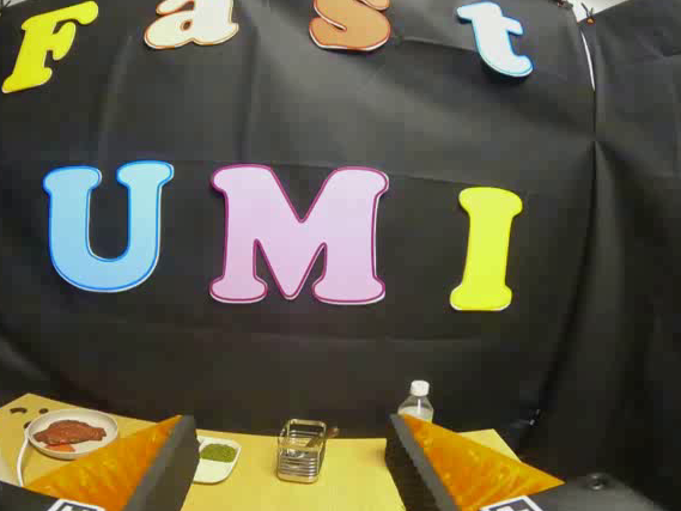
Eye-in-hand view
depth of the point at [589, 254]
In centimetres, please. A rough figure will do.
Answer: 92
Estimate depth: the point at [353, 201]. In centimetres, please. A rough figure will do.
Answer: 83
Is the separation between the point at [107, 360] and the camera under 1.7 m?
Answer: yes
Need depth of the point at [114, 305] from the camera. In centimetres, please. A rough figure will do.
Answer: 78
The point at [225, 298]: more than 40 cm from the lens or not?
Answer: yes
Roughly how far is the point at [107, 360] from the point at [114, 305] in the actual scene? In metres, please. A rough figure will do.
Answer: 0.16
